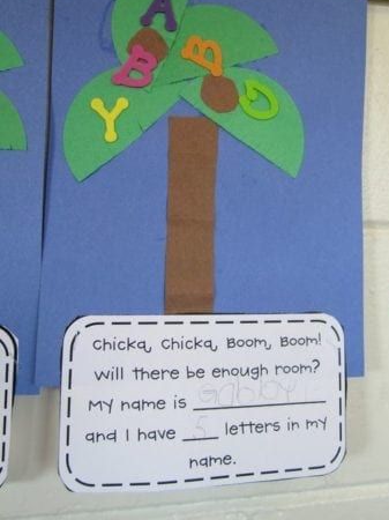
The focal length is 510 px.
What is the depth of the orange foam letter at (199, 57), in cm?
49.8
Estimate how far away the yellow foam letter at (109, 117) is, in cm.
47.5
